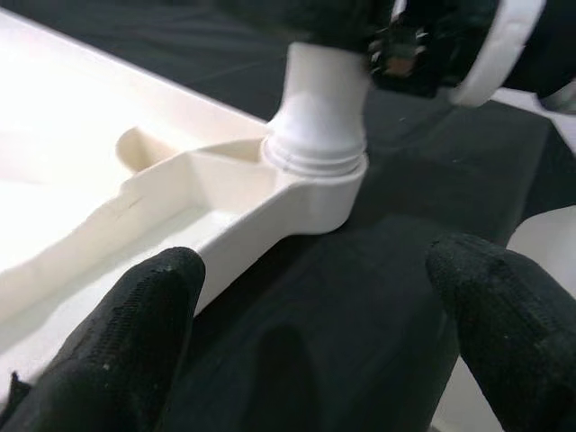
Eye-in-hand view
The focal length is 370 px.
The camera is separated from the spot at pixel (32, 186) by 21cm.
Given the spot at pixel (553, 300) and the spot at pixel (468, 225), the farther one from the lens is the spot at pixel (468, 225).
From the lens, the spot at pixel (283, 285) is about 18cm away.
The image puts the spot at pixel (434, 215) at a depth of 24cm.
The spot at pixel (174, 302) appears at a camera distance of 8cm.
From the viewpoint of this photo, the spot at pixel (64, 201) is 20cm away.
